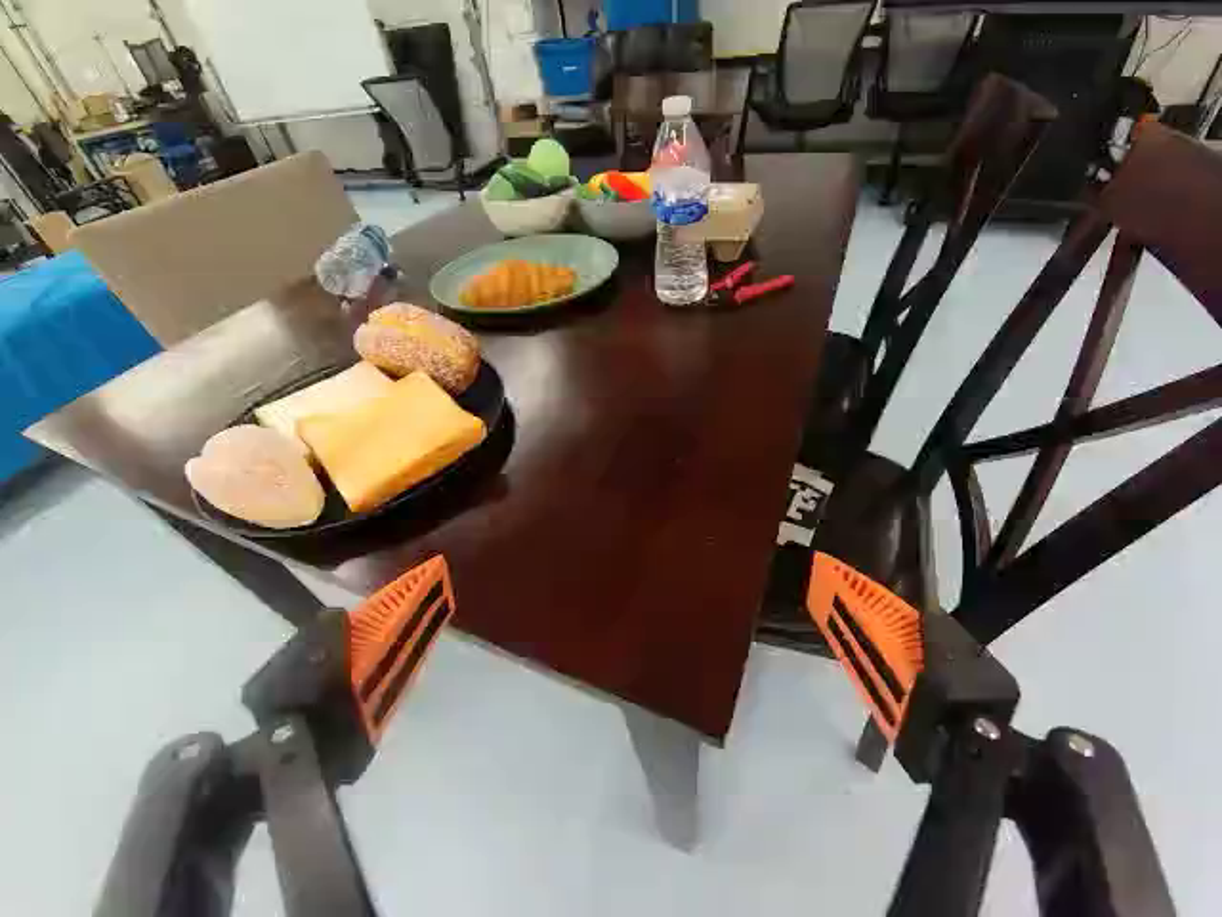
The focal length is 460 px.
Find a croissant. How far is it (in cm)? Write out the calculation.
Pixel: (516, 281)
Edge pixels: (468, 284), (573, 284)
Apparent size = 573 − 468 = 105 px
Physical size ≈ 12.7 cm
Distance = focal length × physical size ÷ apparent size = 460 × 12.7 ÷ 105 = 55.6 cm
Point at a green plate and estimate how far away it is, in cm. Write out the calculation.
Pixel: (592, 256)
Edge pixels: (430, 291), (618, 259)
Apparent size = √((618 − 430)² + (291 − 259)²) = 191 px
Physical size ≈ 25.3 cm
Distance = focal length × physical size ÷ apparent size = 460 × 25.3 ÷ 191 = 60.9 cm
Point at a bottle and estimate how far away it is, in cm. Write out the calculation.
Pixel: (680, 157)
Edge pixels: (653, 200), (705, 200)
Apparent size = 705 − 653 = 52 px
Physical size ≈ 5.3 cm
Distance = focal length × physical size ÷ apparent size = 460 × 5.3 ÷ 52 = 46.9 cm
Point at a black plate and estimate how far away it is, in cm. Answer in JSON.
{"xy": [482, 400], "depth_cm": 42.5}
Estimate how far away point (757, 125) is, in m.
2.900
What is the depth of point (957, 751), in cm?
9.9
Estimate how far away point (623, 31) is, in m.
2.436
